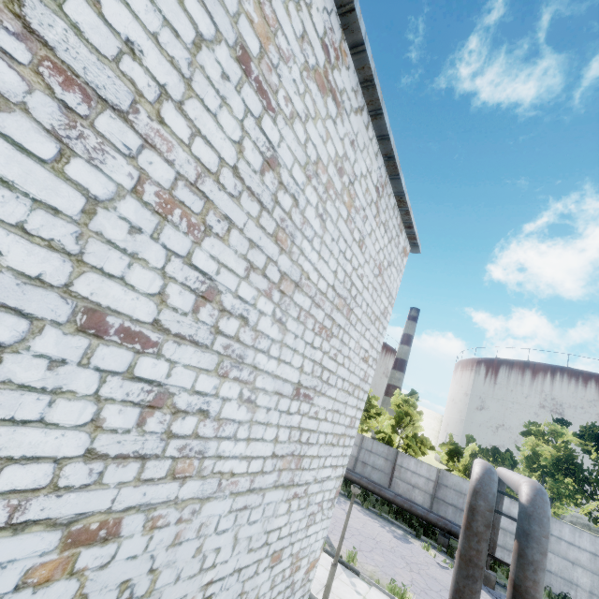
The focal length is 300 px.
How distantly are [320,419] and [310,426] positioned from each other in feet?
1.38

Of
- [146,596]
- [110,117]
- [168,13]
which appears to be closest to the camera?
[110,117]

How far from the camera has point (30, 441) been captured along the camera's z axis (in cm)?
235

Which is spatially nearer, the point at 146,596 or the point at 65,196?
the point at 65,196

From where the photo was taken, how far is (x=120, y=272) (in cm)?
270

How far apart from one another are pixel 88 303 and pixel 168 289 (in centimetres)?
73

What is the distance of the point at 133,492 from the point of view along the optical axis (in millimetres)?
3135

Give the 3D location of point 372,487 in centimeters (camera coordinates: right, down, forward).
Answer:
(496, 1267, 2022)

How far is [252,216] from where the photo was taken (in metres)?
3.93

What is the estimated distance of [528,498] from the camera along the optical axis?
696cm

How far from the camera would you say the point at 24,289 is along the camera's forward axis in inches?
85.8

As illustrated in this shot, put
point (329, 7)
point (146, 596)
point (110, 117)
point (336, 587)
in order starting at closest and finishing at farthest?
point (110, 117) → point (146, 596) → point (329, 7) → point (336, 587)

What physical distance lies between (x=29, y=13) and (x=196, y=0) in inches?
61.1

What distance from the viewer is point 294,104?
4262 mm

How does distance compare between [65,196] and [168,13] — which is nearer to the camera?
[65,196]

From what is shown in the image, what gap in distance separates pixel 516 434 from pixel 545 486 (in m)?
55.5

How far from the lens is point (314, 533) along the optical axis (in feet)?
23.7

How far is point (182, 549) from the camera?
3824mm

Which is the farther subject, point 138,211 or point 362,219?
point 362,219

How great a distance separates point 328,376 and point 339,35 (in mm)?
6206

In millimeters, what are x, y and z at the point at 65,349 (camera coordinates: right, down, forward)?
(-1908, 409, 2447)

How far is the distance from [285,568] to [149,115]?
8158mm

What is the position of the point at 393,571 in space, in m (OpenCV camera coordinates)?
(3.86, 11.16, 12.29)
